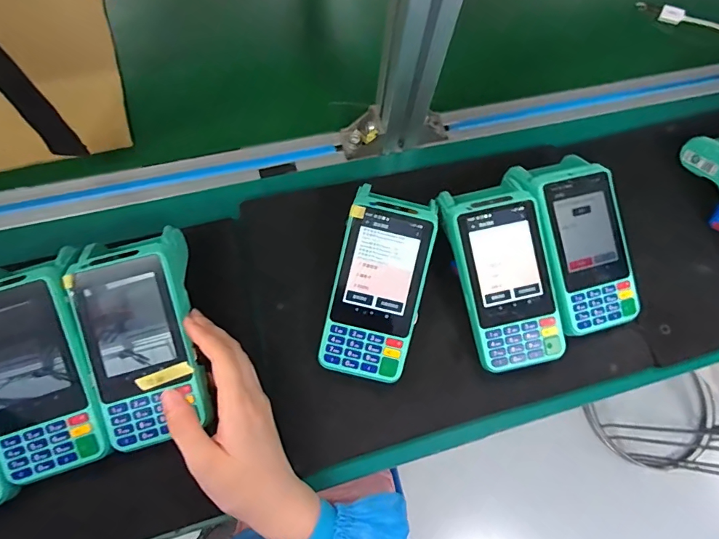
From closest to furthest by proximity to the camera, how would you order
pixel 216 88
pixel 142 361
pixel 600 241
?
1. pixel 142 361
2. pixel 600 241
3. pixel 216 88

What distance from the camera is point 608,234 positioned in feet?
1.222

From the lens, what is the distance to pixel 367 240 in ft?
1.146

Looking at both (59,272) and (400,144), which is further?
(400,144)

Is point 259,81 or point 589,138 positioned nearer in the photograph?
point 589,138

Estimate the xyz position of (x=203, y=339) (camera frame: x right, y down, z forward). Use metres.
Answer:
(-0.114, 0.052, 0.306)

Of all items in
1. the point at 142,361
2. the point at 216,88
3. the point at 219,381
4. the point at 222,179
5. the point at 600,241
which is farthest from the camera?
the point at 216,88

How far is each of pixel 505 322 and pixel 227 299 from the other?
0.808ft

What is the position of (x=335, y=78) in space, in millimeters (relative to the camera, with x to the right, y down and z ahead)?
(-38, -315, 673)

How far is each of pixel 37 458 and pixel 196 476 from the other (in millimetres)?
139

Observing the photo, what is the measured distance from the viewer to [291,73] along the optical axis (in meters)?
0.648

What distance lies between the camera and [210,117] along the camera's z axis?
0.551m

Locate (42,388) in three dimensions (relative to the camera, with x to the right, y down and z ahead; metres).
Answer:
(-0.238, 0.089, 0.317)

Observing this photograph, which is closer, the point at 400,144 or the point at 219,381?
the point at 219,381

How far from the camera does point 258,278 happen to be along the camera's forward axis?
38.5 centimetres

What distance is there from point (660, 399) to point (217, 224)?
1.251m

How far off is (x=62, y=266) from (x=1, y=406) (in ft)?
0.366

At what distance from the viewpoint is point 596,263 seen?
0.370 metres

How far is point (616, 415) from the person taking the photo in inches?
43.22

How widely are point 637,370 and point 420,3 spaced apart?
371mm

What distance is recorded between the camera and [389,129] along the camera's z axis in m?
0.407

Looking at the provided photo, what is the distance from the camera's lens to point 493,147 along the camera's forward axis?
46.0 cm

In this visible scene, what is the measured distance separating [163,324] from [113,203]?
0.177m
